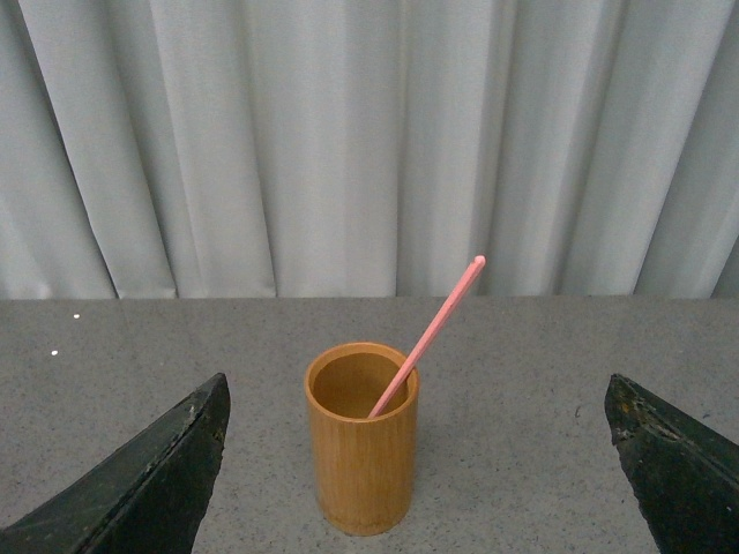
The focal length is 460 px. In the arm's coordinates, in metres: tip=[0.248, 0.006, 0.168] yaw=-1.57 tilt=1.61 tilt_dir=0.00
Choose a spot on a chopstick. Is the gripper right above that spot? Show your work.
Chopstick: at (430, 335)
Going straight down, the gripper lands: below the picture
Gap right in the picture ≈ 0.029 m
Gap up in the picture ≈ 0.181 m
Picture right, in the arm's axes = (cos(yaw), sin(yaw)) = (cos(-1.57), sin(-1.57)) = (0.001, -1.000)
Picture up, in the arm's axes = (-sin(yaw), cos(yaw)) = (1.000, 0.001)
Move = gap right × picture right + gap up × picture up = 0.029 × (0.001, -1.000) + 0.181 × (1.000, 0.001) = (0.181, -0.029) m
Target = tip + move = (0.248, 0.006) + (0.181, -0.029) = (0.429, -0.023) m
Distance to move = √(0.181² + (-0.029)²) = 0.183 m
Lined up (within 0.02 m)? 0.183 ≥ 0.02, so no
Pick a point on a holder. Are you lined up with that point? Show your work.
Holder: at (360, 451)
Going straight down, the gripper lands: below the picture
Gap right in the picture ≈ -0.020 m
Gap up in the picture ≈ 0.140 m
Picture right, in the arm's axes = (cos(yaw), sin(yaw)) = (cos(-1.57), sin(-1.57)) = (0.001, -1.000)
Picture up, in the arm's axes = (-sin(yaw), cos(yaw)) = (1.000, 0.001)
Move = gap right × picture right + gap up × picture up = -0.020 × (0.001, -1.000) + 0.140 × (1.000, 0.001) = (0.140, 0.020) m
Target = tip + move = (0.248, 0.006) + (0.140, 0.020) = (0.388, 0.026) m
Distance to move = √(0.140² + 0.020²) = 0.141 m
Lined up (within 0.02 m)? 0.141 ≥ 0.02, so no
